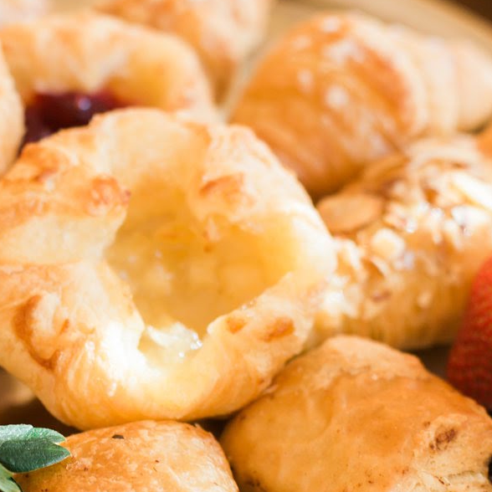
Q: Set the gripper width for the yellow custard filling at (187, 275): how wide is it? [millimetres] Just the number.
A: 35
